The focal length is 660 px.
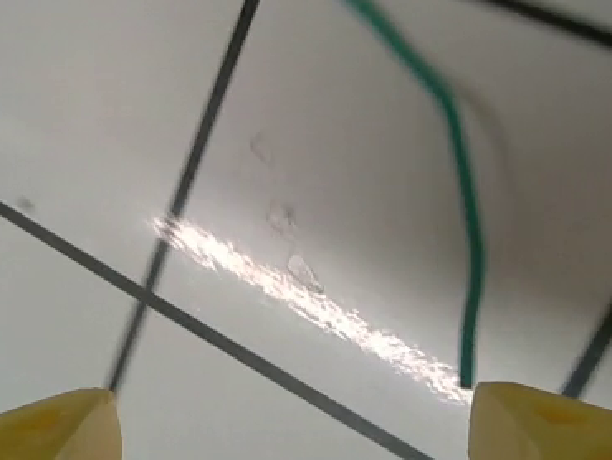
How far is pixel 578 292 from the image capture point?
0.450 feet

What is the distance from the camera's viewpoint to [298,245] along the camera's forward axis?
0.511 feet

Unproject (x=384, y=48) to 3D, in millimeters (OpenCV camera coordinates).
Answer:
(17, -39, 141)

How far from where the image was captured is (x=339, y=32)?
0.143 m

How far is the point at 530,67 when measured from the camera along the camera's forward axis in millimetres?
132

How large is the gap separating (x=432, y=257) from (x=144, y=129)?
78mm

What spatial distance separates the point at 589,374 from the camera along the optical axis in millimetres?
139

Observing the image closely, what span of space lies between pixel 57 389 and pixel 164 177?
0.074 m

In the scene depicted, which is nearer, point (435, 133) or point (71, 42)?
point (435, 133)

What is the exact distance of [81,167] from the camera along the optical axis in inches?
6.81

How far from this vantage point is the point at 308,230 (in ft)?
0.506

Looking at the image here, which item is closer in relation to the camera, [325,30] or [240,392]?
[325,30]

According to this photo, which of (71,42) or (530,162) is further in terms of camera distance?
(71,42)

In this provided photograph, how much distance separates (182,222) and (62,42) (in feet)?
0.193

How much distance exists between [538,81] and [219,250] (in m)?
0.083

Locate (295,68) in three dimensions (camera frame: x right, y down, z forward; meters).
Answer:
(-0.003, -0.037, 0.148)

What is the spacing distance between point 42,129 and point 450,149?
0.361ft

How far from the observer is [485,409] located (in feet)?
0.295

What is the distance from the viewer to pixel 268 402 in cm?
16.6

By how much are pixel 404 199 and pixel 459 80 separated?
0.092 feet

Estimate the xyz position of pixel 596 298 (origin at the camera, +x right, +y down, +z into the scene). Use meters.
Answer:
(0.059, 0.014, 0.136)
